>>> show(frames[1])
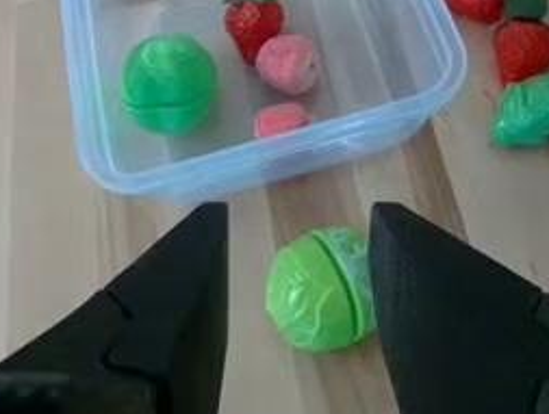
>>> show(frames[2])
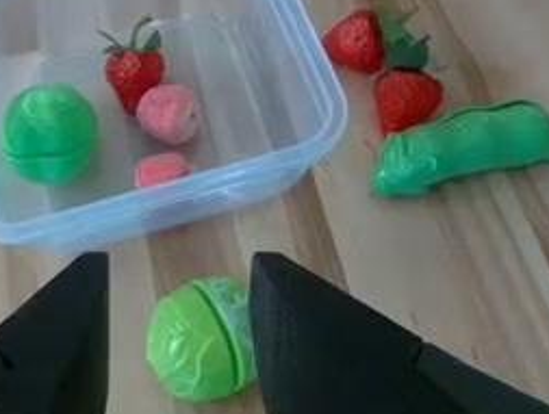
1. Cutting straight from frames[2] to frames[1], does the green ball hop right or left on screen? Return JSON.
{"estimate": "right"}
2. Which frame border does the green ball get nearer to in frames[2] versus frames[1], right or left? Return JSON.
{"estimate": "left"}
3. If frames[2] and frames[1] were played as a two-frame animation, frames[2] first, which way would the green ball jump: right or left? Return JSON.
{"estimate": "right"}
